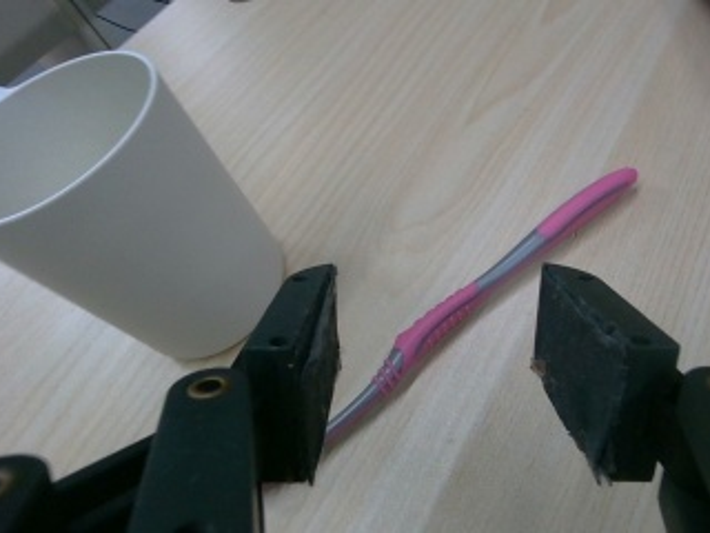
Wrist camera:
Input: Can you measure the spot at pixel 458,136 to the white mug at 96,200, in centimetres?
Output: 15.9 cm
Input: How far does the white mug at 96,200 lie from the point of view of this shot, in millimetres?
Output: 133 mm
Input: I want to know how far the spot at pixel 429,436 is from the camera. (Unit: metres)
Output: 0.159 m
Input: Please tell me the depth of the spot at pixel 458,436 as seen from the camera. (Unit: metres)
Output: 0.156 m
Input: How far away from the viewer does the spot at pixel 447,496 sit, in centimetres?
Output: 14.7 cm
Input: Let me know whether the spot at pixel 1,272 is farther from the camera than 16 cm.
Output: yes
